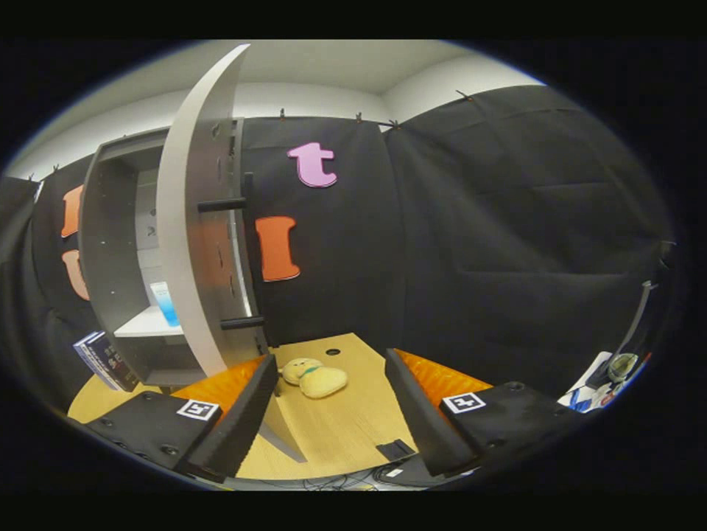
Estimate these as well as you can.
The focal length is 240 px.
How big is the depth gap between the point at column 174, row 339 and the lone grey cabinet at pixel column 121, row 251? Give it in centimeters.
Approx. 19.8 cm.

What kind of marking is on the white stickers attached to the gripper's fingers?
Black-and-white square marker patterns

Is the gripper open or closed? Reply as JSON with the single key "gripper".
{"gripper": "open"}

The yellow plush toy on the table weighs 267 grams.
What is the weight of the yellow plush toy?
The yellow plush toy weighs 267 grams.

How far from the camera would you say the point at column 178, row 331 is? Give it in centimeters.
Approx. 44.9 cm.

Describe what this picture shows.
A two-fingered gripper with orange and black fingers reaches over a wooden table holding a yellow plush toy and a grey cabinet with its door open, in front of black curtains decorated with colourful letters.

